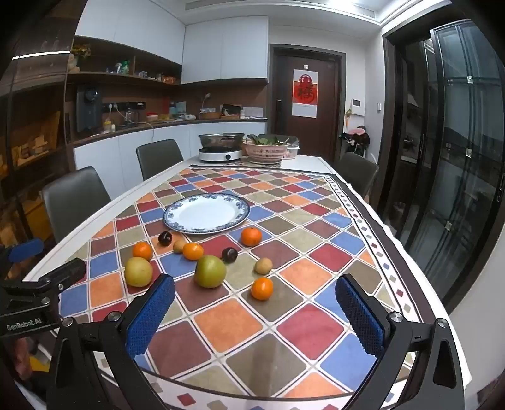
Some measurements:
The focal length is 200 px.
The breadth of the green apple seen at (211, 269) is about four centimetres.
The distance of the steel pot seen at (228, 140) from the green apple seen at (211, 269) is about eighty-one centimetres.
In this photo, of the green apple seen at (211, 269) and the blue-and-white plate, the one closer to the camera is the green apple.
